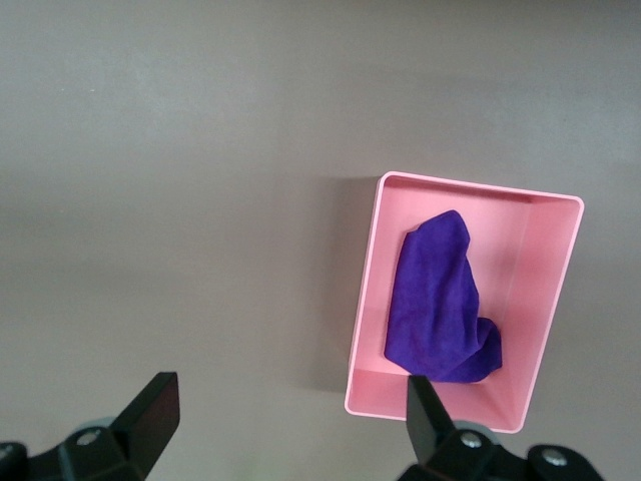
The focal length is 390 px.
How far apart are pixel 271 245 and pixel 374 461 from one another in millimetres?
400

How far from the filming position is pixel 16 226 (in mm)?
568

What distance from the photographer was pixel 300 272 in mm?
573

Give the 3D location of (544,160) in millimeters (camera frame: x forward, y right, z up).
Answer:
(533, 307, 113)

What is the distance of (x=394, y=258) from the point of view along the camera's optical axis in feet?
1.864

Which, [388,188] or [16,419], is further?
[16,419]

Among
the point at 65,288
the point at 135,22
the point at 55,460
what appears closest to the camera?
the point at 55,460

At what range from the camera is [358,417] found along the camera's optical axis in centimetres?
62.3

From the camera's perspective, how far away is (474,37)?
502mm

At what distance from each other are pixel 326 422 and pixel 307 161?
1.356ft

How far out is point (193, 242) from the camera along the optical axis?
56.6 cm

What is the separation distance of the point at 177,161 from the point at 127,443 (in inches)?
19.15

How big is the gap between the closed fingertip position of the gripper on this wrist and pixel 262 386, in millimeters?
488

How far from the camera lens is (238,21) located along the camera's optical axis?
1.655 feet

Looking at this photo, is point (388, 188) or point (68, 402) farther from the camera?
point (68, 402)

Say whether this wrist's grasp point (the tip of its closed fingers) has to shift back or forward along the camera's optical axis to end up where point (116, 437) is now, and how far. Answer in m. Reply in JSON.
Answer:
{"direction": "back", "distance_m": 0.052}

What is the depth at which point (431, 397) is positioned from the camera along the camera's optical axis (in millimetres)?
128

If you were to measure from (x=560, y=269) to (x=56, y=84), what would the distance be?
70.3cm

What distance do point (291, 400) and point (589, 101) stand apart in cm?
61.0

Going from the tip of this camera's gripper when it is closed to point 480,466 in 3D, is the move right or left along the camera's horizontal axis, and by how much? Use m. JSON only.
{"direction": "right", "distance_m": 0.049}

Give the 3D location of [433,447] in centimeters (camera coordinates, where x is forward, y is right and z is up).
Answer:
(11.4, 3.3, -6.1)

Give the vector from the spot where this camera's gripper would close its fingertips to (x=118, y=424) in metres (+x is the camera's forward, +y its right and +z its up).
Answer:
(-0.050, -0.050, 0.006)

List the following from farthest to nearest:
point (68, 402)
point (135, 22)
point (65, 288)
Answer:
point (68, 402) > point (65, 288) > point (135, 22)

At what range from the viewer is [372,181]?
1.786 ft

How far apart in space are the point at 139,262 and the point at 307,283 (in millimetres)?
252

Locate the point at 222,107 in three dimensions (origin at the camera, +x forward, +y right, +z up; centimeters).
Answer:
(52.7, -13.7, 18.3)
